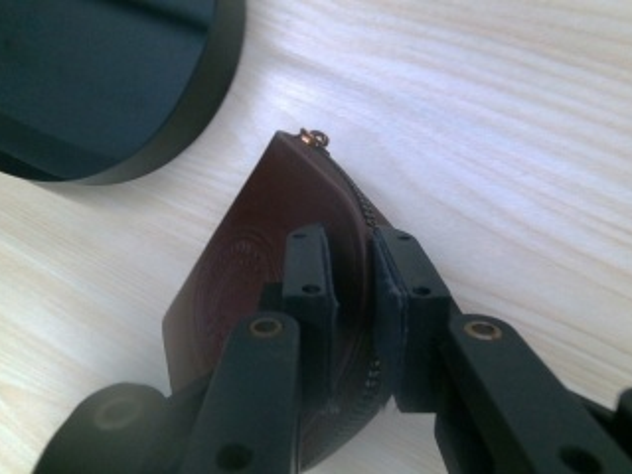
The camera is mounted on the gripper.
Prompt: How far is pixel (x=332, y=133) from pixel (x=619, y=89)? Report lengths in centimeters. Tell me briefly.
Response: Roughly 11.1 cm.

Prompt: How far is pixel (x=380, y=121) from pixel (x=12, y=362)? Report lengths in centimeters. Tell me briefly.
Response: Roughly 21.9 cm.

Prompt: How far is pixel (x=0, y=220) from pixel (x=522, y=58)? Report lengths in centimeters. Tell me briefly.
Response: Roughly 25.4 cm.

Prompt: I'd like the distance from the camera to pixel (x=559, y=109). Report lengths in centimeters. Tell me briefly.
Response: Roughly 16.9 cm from the viewpoint.

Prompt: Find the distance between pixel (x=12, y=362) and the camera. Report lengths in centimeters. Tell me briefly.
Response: About 21.8 cm from the camera.

